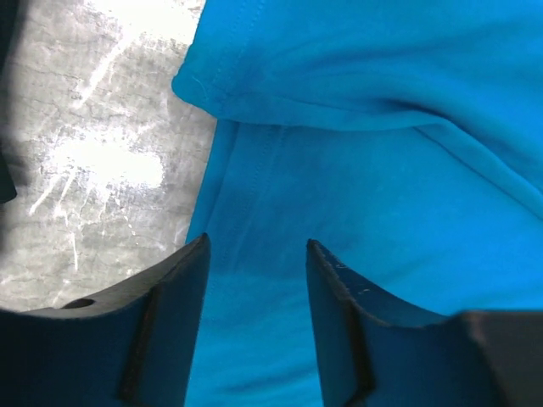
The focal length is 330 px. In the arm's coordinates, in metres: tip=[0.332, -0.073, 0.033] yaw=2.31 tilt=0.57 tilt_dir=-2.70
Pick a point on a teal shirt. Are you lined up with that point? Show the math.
Teal shirt: pixel (382, 170)
Spot straight below the gripper: (251, 226)
Gap right in the picture ~ 0.067 m
Gap up in the picture ~ 0.029 m
Picture right, in the arm's axes = (cos(yaw), sin(yaw)) = (cos(2.31), sin(2.31)) = (-0.674, 0.739)
Picture up, in the arm's axes = (-sin(yaw), cos(yaw)) = (-0.739, -0.674)
Move = gap right * picture right + gap up * picture up = 0.067 * (-0.674, 0.739) + 0.029 * (-0.739, -0.674) = (-0.067, 0.030) m
New position = tip + move = (0.332, -0.073) + (-0.067, 0.030) = (0.265, -0.043) m
Distance to move = sqrt((-0.067)**2 + 0.030**2) = 0.073 m
Lined up (within 0.02 m)? 0.073 >= 0.02, so no
